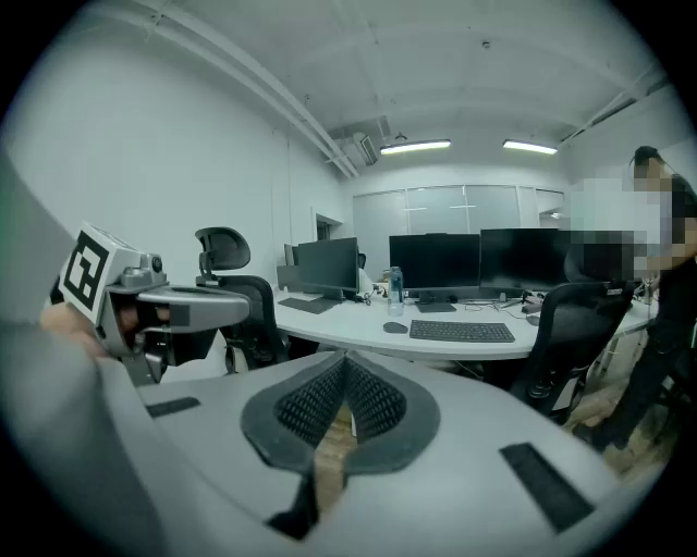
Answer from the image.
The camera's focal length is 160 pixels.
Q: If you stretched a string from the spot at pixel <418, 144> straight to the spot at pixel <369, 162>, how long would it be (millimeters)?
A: 1275 millimeters.
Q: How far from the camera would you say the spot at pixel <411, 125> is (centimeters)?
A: 252.2 centimeters.
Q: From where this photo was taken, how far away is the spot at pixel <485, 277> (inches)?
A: 32.4 inches.
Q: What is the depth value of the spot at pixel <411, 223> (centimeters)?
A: 312.4 centimeters.
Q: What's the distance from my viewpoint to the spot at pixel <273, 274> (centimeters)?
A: 182.3 centimeters.
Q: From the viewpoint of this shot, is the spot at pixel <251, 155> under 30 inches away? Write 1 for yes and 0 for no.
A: 0
